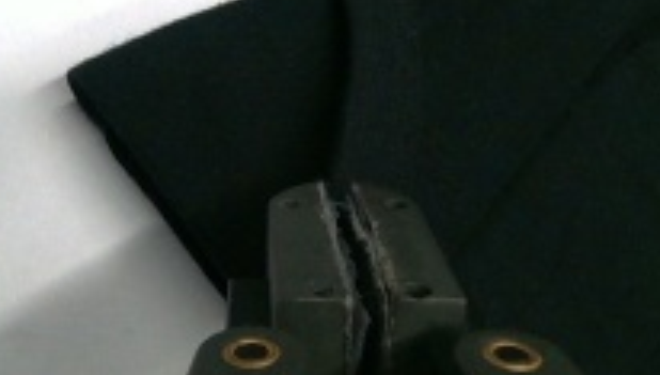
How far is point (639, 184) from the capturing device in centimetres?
18.8

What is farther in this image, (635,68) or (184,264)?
(635,68)

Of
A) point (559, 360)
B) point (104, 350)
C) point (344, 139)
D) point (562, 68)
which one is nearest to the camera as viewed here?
point (559, 360)

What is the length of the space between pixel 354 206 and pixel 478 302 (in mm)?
51

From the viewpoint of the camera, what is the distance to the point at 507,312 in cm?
14.3

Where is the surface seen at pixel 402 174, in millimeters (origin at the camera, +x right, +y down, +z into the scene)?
(14, -3, 143)

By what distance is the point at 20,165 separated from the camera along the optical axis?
0.12m

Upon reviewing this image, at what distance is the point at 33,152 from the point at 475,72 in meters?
0.11

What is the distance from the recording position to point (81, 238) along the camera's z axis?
122 mm

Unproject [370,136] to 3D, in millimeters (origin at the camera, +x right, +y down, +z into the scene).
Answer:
(8, -11, 145)

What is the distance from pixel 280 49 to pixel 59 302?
0.240 feet

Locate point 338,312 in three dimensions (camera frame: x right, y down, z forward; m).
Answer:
(0.001, 0.014, 0.078)

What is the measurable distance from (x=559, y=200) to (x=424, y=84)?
0.142ft

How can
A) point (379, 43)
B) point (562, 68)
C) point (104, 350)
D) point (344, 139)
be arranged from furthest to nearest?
point (562, 68) > point (379, 43) > point (344, 139) > point (104, 350)

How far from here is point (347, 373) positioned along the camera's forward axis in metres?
0.08

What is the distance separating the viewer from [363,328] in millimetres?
83

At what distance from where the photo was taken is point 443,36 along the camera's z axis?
0.18m

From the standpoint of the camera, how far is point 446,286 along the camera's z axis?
0.08 m

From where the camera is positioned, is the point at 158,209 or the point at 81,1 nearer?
the point at 158,209

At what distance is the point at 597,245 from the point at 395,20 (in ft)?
0.24

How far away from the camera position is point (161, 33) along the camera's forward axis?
140 millimetres

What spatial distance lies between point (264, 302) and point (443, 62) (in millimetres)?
105

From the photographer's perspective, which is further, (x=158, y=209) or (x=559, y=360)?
(x=158, y=209)
